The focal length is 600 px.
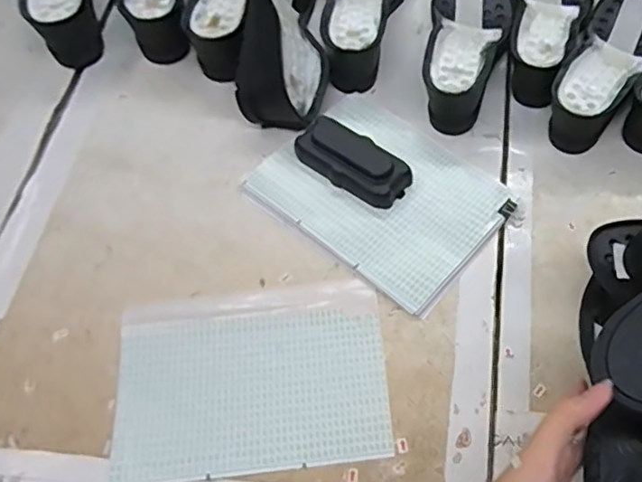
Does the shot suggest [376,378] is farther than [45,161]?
No

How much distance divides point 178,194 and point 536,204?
33.2cm

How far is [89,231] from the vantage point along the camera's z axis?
580 millimetres

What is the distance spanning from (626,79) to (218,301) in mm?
436

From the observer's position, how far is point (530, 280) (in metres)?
0.504

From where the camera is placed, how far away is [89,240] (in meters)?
0.574

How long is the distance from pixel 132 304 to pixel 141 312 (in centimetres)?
1.3

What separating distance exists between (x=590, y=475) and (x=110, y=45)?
0.625m

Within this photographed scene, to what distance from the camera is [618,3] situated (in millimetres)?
642

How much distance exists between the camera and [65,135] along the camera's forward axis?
2.105ft

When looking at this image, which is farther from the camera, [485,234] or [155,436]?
[485,234]

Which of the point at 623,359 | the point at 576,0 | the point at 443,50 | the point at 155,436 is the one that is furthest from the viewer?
the point at 576,0

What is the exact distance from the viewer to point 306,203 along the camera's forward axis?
0.563 meters

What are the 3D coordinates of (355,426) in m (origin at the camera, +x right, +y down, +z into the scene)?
(0.028, 0.142, 0.453)

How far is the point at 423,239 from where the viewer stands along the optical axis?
535 millimetres

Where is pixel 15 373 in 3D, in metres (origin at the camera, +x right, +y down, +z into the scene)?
(-0.229, 0.106, 0.514)

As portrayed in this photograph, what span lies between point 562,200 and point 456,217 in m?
0.107

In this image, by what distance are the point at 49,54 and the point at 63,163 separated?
0.141 metres

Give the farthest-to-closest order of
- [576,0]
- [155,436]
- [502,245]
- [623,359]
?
[576,0], [502,245], [155,436], [623,359]

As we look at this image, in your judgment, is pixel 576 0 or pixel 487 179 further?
pixel 576 0

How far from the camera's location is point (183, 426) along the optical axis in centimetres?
46.9

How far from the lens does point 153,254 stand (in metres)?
0.561

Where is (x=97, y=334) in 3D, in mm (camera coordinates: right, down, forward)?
(-172, 77, 520)
